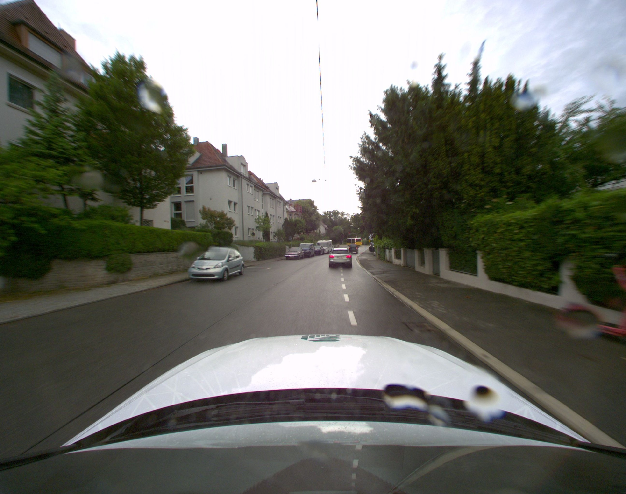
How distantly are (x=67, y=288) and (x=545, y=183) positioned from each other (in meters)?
17.0

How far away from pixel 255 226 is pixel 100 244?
2370 cm

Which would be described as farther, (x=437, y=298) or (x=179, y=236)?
(x=179, y=236)

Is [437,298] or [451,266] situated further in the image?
[451,266]

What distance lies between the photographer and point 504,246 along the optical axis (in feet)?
19.6

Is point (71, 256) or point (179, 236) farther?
point (179, 236)

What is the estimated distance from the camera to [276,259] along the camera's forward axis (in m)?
26.7

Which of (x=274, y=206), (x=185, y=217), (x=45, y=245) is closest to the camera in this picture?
(x=45, y=245)

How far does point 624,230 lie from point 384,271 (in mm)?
10598

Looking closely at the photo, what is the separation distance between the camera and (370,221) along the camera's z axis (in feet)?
39.9

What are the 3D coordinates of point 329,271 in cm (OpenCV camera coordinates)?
(76, 163, 1512)

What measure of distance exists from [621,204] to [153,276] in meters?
14.7

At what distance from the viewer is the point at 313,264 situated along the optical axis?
2137 centimetres

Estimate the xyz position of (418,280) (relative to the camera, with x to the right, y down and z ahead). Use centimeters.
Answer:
(417, 140, 961)

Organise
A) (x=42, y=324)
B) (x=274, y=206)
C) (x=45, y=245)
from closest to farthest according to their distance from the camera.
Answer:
1. (x=42, y=324)
2. (x=45, y=245)
3. (x=274, y=206)

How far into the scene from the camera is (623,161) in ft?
23.1

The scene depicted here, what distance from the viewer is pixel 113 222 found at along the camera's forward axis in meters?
9.47

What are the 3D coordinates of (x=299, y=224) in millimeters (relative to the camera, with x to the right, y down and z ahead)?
(-3282, -3744, 41943)

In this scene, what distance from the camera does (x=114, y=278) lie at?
30.9 feet

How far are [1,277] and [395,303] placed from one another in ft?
44.6

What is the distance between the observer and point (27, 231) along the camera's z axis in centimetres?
840

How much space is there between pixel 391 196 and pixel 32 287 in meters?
13.8

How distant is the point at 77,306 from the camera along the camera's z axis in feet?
20.1
